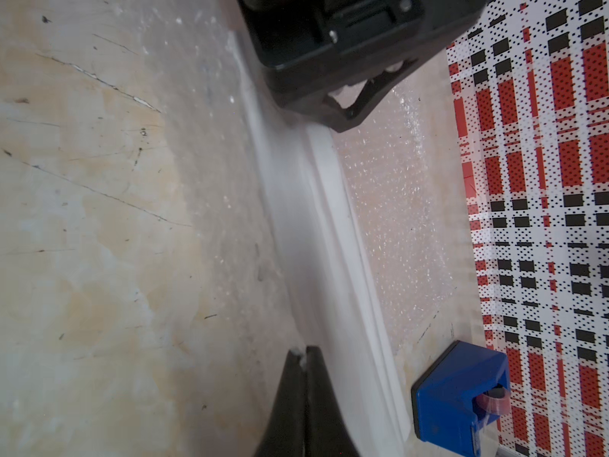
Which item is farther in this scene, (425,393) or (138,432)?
(425,393)

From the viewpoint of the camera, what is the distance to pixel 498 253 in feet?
1.664

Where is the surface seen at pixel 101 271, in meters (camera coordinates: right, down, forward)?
(-0.107, 0.021, 0.133)

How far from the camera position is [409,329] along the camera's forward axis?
327 mm

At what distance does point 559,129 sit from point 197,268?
556 mm

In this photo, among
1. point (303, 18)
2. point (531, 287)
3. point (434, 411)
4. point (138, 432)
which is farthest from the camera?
point (531, 287)

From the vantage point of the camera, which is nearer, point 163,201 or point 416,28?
point 416,28

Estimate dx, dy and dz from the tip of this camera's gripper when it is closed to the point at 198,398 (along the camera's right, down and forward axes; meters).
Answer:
(-0.067, 0.050, 0.065)

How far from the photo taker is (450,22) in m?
0.081

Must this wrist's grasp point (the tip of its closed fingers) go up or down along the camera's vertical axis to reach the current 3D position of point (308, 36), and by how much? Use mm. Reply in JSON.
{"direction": "up", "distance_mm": 103}

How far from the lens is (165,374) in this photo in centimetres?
15.0

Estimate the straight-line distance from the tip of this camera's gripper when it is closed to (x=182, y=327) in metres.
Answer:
0.097

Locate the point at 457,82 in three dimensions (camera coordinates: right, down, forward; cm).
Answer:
(29.3, -26.0, 48.8)

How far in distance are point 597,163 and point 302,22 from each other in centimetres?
53.6

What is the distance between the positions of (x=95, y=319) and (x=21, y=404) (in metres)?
0.039

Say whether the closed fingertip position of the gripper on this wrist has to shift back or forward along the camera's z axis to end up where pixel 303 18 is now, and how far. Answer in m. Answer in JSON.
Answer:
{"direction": "back", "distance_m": 0.020}

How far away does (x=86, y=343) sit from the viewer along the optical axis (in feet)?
0.422

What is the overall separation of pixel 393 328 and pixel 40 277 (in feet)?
1.006

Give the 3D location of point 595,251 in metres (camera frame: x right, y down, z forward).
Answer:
(0.458, 0.034, 0.407)

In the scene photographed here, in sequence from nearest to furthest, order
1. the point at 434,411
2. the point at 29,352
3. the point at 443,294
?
the point at 29,352
the point at 434,411
the point at 443,294

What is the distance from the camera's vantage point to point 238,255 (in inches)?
7.18

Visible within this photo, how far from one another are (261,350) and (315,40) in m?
0.183

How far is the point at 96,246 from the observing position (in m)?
0.132

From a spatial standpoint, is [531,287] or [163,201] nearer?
[163,201]

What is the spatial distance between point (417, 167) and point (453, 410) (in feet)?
0.908

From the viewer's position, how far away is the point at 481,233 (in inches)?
20.28

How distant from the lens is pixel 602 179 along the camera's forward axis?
1.258 ft
